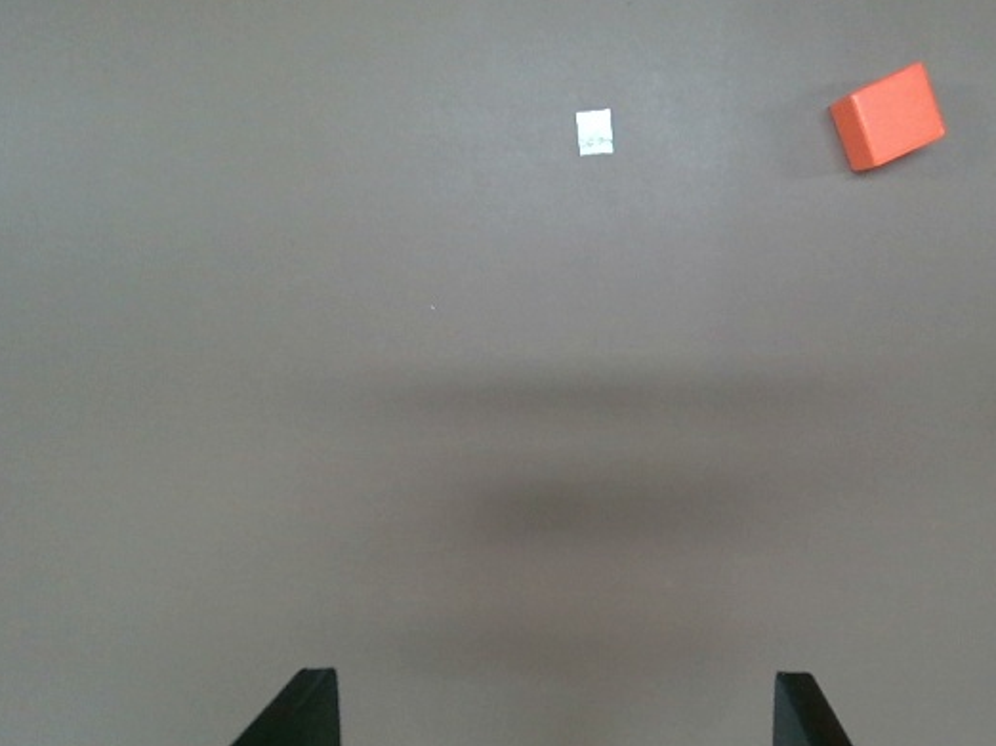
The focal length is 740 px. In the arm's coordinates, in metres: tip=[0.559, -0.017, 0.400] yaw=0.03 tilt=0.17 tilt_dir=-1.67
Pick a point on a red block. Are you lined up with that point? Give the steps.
Red block: pixel (890, 119)
Where the gripper would land: (602, 354)
Gap right in the picture ≈ 0.191 m
Gap up in the picture ≈ 0.158 m
Picture right, in the arm's axes = (cos(yaw), sin(yaw)) = (cos(0.03), sin(0.03)) = (1.000, 0.030)
Picture up, in the arm's axes = (-sin(yaw), cos(yaw)) = (-0.030, 1.000)
Move = gap right * picture right + gap up * picture up = 0.191 * (1.000, 0.030) + 0.158 * (-0.030, 1.000) = (0.186, 0.164) m
Target = tip + move = (0.559, -0.017) + (0.186, 0.164) = (0.745, 0.147) m
Length of the move = sqrt(0.186^2 + 0.164^2) = 0.248 m
Lined up (within 0.02 m)? 0.248 >= 0.02, so no
